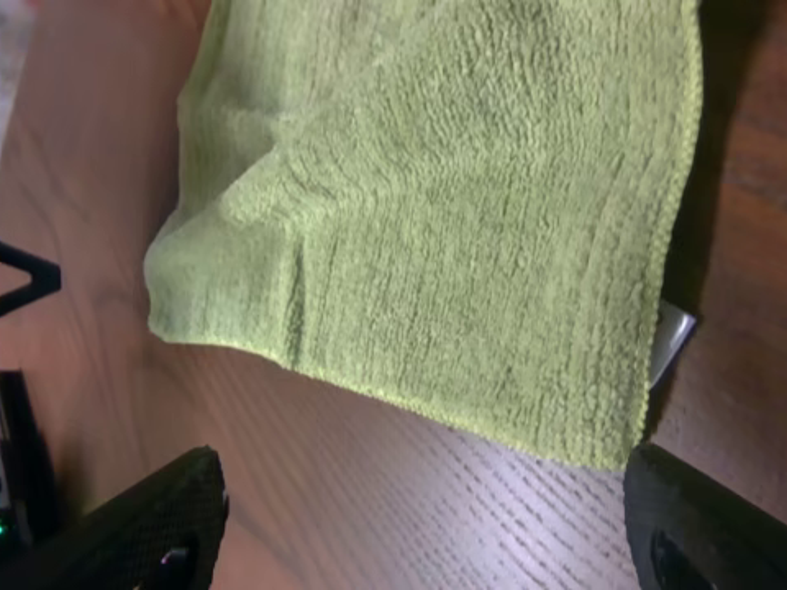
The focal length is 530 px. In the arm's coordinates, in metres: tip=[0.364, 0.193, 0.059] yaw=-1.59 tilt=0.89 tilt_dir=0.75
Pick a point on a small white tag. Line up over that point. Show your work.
Small white tag: pixel (674, 326)
Going straight down, the gripper lands at: (571, 452)
Gap right in the picture ~ 0.027 m
Gap up in the picture ~ 0.033 m
Picture right, in the arm's axes = (cos(yaw), sin(yaw)) = (cos(-1.59), sin(-1.59)) = (-0.019, -1.000)
Picture up, in the arm's axes = (-sin(yaw), cos(yaw)) = (1.000, -0.019)
Move = gap right * picture right + gap up * picture up = 0.027 * (-0.019, -1.000) + 0.033 * (1.000, -0.019) = (0.032, -0.028) m
New position = tip + move = (0.364, 0.193) + (0.032, -0.028) = (0.396, 0.165) m
Length of the move = sqrt(0.032**2 + (-0.028)**2) = 0.043 m
Lined up to begin with (within 0.02 m)? 0.043 >= 0.02, so no
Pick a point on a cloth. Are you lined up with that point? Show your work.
Cloth: pixel (438, 145)
Going straight down, the gripper lands at: (571, 452)
Gap right in the picture ~ -0.040 m
Gap up in the picture ~ 0.098 m
Picture right, in the arm's axes = (cos(yaw), sin(yaw)) = (cos(-1.59), sin(-1.59)) = (-0.019, -1.000)
Picture up, in the arm's axes = (-sin(yaw), cos(yaw)) = (1.000, -0.019)
Move = gap right * picture right + gap up * picture up = -0.040 * (-0.019, -1.000) + 0.098 * (1.000, -0.019) = (0.099, 0.038) m
New position = tip + move = (0.364, 0.193) + (0.099, 0.038) = (0.463, 0.231) m
Length of the move = sqrt(0.099**2 + 0.038**2) = 0.106 m
Lined up (within 0.02 m)? 0.106 >= 0.02, so no
